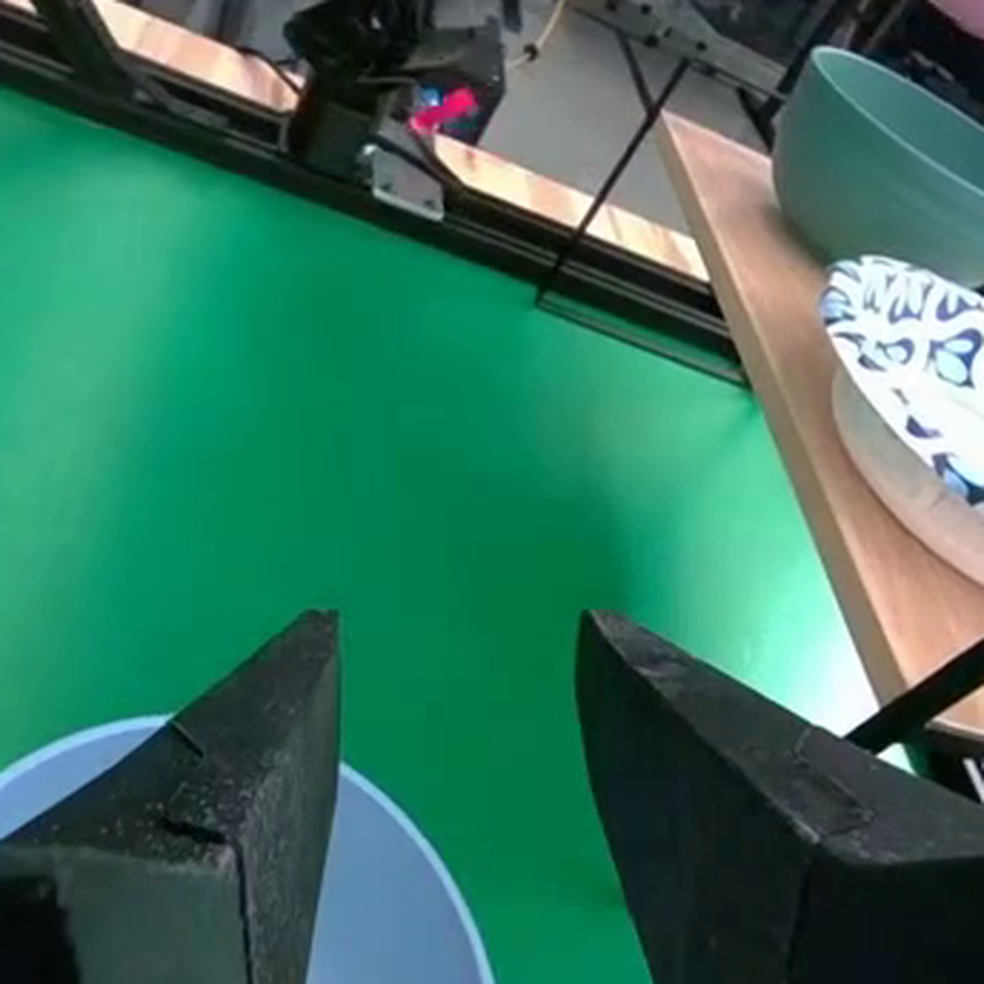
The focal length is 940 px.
The horizontal and vertical correction to target the grey-blue bowl at (902, 187) is 21.2 cm to the right and 4.4 cm up.
From the viewpoint of this photo, the grey-blue bowl at (902, 187) is 40.8 cm away.
